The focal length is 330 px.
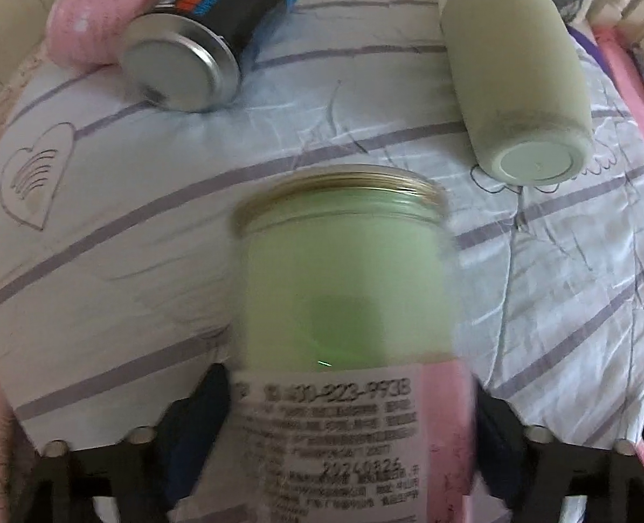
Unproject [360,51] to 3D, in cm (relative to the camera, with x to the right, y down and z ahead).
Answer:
(2.1, -12.4, 16.6)

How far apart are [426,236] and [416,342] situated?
0.082ft

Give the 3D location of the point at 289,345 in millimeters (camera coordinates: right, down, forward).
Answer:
(-7, 17, 68)

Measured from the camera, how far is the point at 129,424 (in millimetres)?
103

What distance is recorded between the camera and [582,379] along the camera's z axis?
0.120m

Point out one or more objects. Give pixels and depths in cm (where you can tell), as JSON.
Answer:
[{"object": "pink cup", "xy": [90, 23]}, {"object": "pale green bottle", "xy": [513, 71], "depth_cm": 10.7}, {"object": "striped quilt-covered table", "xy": [130, 226], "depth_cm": 12.4}]

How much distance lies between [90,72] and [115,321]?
16.3 cm

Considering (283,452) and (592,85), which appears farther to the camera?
(592,85)

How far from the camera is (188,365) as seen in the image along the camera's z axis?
112 millimetres

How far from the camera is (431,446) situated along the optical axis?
0.061m

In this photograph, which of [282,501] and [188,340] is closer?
[282,501]

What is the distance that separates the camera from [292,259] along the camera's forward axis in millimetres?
72

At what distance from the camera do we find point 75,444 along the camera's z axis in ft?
0.317

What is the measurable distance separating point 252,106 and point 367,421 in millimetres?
144

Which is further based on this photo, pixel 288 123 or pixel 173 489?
pixel 288 123

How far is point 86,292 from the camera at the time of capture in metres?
0.115

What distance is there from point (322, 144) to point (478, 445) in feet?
0.434

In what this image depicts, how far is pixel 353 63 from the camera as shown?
0.162m
